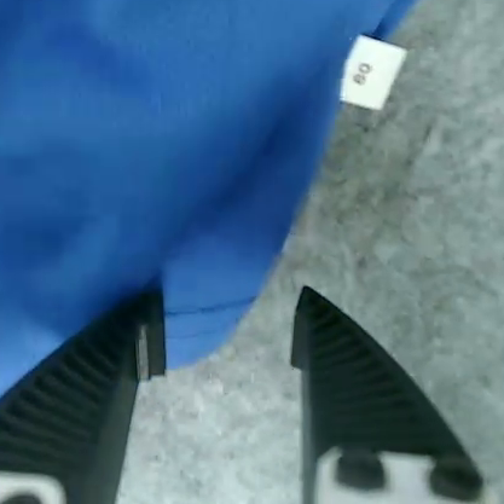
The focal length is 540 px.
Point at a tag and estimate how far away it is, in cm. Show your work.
Pixel: (372, 74)
Opposite edges: (358, 105), (382, 42)
Size in pixels = √((382 − 358)² + (105 − 42)²) = 67 px
True size ≈ 1.6 cm
Depth = focal length × true size / size in pixels = 540 × 1.6 / 67 = 12.9 cm
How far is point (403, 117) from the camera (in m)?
0.142
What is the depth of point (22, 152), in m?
0.127
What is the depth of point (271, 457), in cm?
18.3
